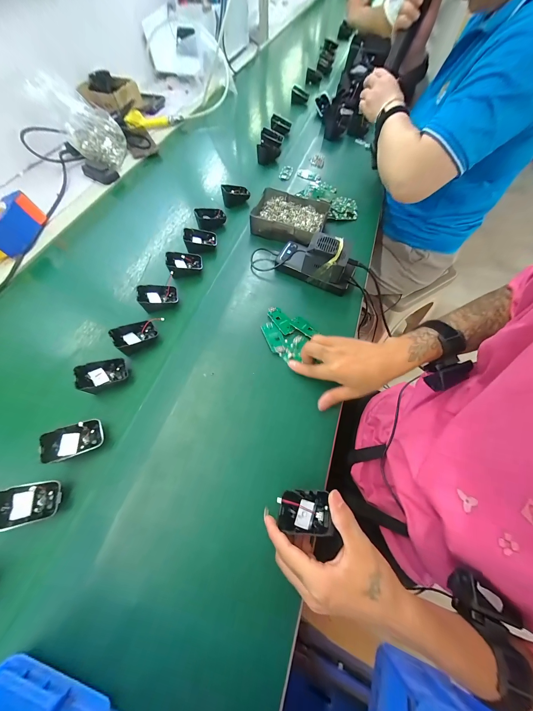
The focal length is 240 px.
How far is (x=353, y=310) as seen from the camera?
509mm

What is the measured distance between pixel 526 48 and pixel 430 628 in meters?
0.793

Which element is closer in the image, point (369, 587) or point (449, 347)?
point (369, 587)

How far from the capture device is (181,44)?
0.984 metres

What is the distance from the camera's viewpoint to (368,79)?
0.557 m

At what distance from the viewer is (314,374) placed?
37.7 cm

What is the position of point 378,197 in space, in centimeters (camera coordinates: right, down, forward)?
(29.6, -41.5, 63.1)

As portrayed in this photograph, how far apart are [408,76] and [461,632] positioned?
984 mm

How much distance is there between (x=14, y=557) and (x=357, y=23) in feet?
7.283

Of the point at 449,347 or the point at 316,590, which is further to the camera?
the point at 449,347

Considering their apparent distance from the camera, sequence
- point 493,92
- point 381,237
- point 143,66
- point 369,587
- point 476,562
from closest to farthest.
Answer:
point 369,587 → point 476,562 → point 493,92 → point 381,237 → point 143,66

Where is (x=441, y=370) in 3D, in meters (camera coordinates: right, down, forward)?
(0.258, 0.022, 0.353)

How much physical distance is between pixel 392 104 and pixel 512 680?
879 mm

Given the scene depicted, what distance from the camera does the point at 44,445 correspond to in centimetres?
31.7

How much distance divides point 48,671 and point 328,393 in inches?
16.95

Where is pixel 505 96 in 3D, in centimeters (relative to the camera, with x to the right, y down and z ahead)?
(39.8, -43.2, 39.9)

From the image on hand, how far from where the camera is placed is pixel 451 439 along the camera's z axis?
315 mm

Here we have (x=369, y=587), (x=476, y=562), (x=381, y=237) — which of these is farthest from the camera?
(x=381, y=237)

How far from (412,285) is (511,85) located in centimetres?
42.7

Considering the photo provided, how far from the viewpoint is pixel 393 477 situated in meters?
0.387

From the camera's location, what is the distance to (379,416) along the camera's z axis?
47.5 cm

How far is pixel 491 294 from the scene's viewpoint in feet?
1.162

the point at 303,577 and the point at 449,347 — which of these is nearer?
the point at 303,577
